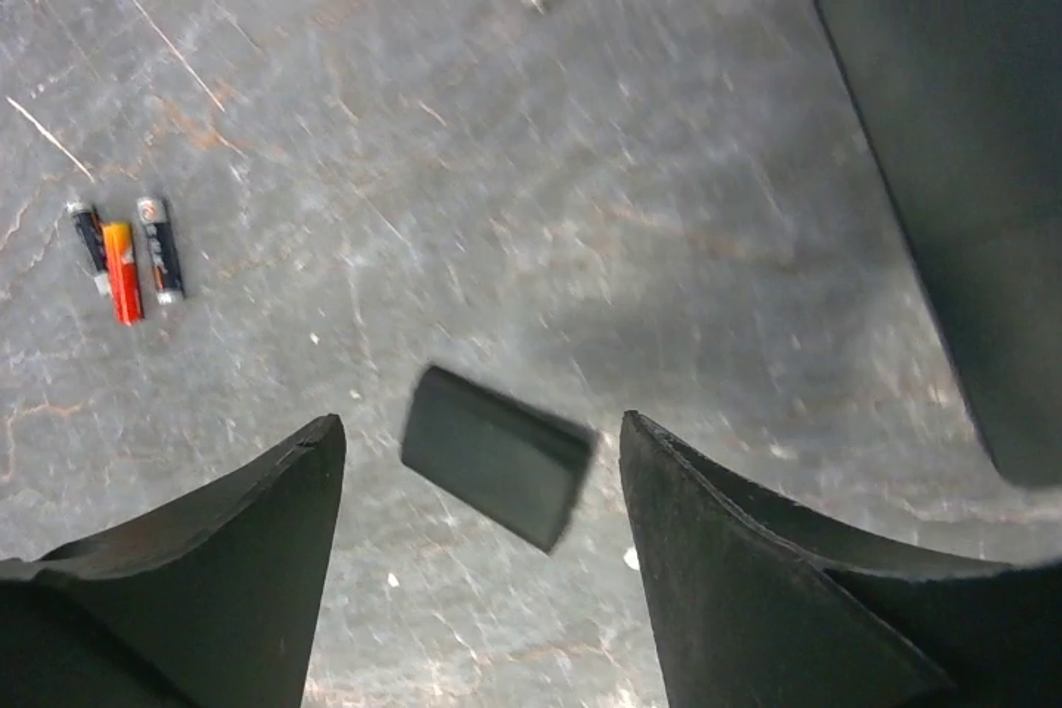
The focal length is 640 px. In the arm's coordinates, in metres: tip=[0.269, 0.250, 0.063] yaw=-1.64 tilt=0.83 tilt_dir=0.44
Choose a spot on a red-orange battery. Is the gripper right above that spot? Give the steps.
Red-orange battery: at (118, 244)
Spot straight below the gripper: (562, 384)
Error right in the picture ≈ -0.199 m
Error up in the picture ≈ 0.043 m
Picture right, in the arm's axes = (cos(yaw), sin(yaw)) = (cos(-1.64), sin(-1.64)) = (-0.069, -0.998)
Picture up, in the arm's axes = (-sin(yaw), cos(yaw)) = (0.998, -0.069)
Move = error right × picture right + error up × picture up = -0.199 × (-0.069, -0.998) + 0.043 × (0.998, -0.069) = (0.057, 0.196) m
Target = tip + move = (0.269, 0.250) + (0.057, 0.196) = (0.326, 0.446) m
Distance to move = √(0.057² + 0.196²) = 0.204 m
Lined up (within 0.02 m)? 0.204 ≥ 0.02, so no
